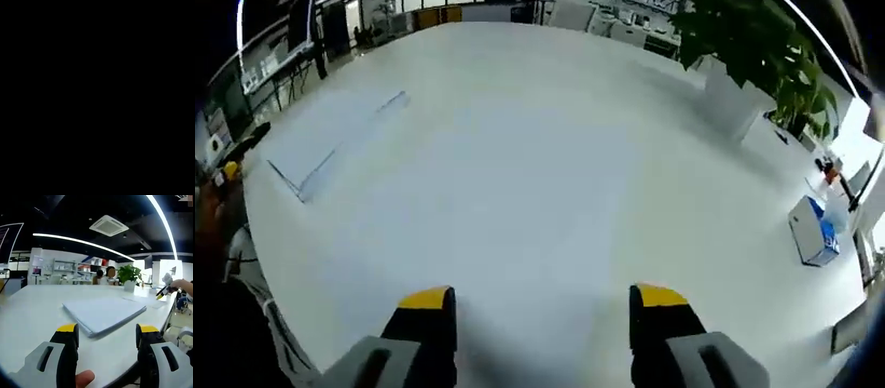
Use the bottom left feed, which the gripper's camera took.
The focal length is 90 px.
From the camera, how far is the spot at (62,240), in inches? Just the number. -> 143.9
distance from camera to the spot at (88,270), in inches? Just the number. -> 223.9
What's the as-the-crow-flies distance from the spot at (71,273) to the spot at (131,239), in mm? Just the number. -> 4000
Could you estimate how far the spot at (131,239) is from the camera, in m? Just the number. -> 3.072
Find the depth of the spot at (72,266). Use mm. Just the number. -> 5250
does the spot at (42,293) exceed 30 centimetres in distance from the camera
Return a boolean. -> true
